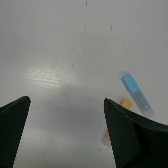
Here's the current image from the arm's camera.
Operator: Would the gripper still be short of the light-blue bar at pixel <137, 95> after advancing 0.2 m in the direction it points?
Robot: Nope.
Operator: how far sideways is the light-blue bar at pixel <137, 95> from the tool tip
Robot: Right by 0.161 m.
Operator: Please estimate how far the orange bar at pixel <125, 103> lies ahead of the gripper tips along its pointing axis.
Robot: 0.089 m.
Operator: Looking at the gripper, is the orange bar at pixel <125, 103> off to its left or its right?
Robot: Right.
